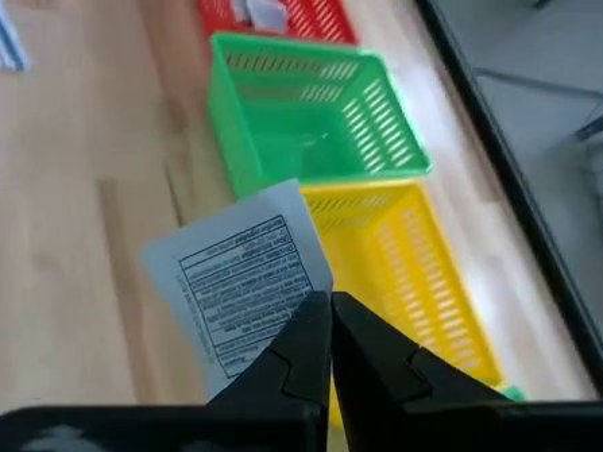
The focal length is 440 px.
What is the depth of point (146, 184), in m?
0.277
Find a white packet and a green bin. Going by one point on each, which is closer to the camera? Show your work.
White packet: at (238, 269), depth ~ 11.1 cm
Green bin: at (306, 114), depth ~ 37.6 cm
Depths: 11.1 < 37.6
Answer: white packet
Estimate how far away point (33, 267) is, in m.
0.228
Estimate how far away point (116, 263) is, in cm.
25.0
